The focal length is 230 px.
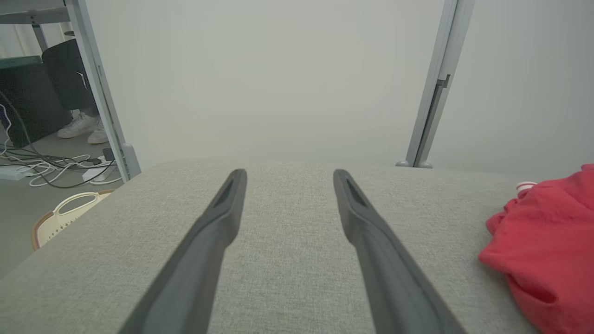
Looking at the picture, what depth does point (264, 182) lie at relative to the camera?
364 millimetres

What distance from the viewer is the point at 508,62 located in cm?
55.1

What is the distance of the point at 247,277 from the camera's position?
212mm

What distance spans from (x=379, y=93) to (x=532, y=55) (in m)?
0.38

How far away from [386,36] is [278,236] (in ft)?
1.83

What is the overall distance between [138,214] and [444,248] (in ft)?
1.22

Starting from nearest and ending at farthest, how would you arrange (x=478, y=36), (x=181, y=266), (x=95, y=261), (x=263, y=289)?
(x=181, y=266)
(x=263, y=289)
(x=95, y=261)
(x=478, y=36)

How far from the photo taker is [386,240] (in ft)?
0.22

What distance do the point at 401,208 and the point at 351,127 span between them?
1.350ft

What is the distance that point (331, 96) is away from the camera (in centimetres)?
64.5

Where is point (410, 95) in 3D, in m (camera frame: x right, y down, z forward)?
(0.310, -0.180, 0.618)

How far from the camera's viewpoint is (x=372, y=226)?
0.07 meters

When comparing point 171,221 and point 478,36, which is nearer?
point 171,221

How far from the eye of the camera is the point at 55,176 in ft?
3.34

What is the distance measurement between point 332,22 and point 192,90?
1.467 feet

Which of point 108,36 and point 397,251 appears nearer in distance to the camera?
point 397,251

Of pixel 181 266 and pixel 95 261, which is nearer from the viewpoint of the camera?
pixel 181 266

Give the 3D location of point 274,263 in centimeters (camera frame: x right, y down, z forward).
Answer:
(-2.3, 10.2, 22.5)

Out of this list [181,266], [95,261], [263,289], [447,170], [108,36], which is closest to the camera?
[181,266]

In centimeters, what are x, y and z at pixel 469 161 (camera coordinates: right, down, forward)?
(52.6, 0.0, 68.1)

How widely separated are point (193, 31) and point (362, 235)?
0.72 meters

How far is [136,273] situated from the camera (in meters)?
0.22

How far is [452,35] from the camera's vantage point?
547 millimetres
